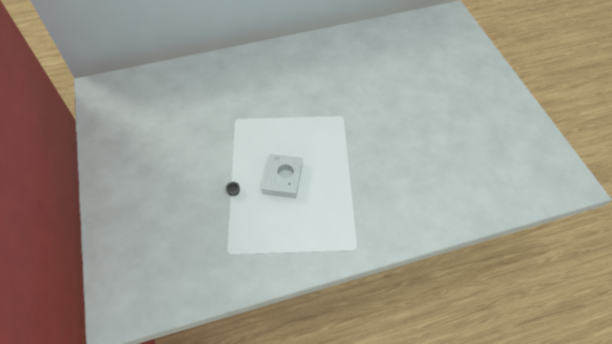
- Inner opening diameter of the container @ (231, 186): 2.3 cm
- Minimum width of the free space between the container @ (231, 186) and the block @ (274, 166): 5.0 cm
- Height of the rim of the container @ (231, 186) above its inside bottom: 1.2 cm
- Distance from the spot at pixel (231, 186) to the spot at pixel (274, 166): 10.8 cm
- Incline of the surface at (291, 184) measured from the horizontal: 0 degrees
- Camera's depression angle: 56 degrees
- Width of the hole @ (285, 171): 3.7 cm
